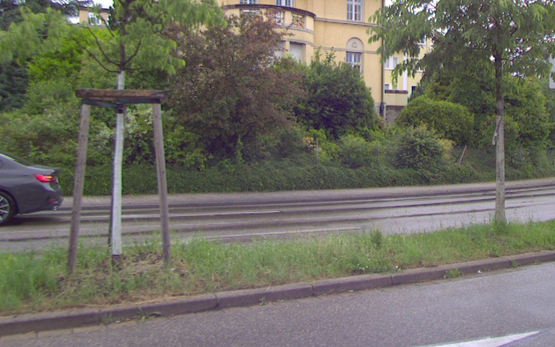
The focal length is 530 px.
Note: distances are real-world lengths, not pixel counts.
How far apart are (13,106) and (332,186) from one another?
12.2 meters

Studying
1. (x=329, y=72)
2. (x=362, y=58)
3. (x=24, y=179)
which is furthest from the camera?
(x=362, y=58)

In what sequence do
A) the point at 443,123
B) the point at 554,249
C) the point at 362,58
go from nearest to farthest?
the point at 554,249
the point at 443,123
the point at 362,58

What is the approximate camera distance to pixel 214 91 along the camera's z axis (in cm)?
1641

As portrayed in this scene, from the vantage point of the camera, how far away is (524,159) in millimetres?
28973

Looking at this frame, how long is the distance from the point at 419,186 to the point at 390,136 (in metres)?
5.97

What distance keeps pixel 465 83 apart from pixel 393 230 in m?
23.4

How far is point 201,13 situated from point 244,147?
14139 mm

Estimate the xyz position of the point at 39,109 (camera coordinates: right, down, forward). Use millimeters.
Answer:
(-7698, -2046, 18092)

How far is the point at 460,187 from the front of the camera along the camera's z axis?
1983cm

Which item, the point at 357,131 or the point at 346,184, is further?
the point at 357,131

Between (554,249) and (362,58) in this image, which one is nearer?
(554,249)

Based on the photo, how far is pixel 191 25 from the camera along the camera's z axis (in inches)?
191

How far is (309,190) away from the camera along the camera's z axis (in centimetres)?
1738

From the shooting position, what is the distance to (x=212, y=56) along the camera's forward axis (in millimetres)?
16787

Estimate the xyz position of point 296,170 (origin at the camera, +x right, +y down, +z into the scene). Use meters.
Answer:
(0.70, -0.11, 18.14)

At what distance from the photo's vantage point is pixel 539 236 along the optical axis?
781 cm

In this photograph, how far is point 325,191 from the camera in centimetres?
1749

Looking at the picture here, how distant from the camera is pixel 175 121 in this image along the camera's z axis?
16.6 m

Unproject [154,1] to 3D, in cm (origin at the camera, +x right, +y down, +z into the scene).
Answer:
(-112, -152, 490)

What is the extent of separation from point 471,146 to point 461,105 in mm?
2577

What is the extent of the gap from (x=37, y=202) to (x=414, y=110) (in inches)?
782

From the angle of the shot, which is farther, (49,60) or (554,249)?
(49,60)
